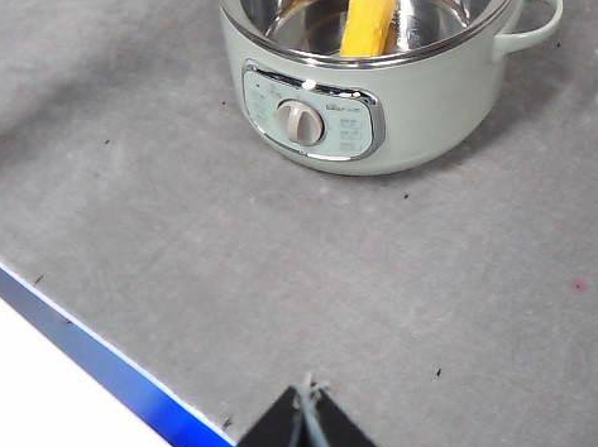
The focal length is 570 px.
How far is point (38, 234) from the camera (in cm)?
51.3
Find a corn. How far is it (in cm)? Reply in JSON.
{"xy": [369, 19], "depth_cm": 49.5}
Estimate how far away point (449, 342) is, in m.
0.435
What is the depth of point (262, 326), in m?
0.456
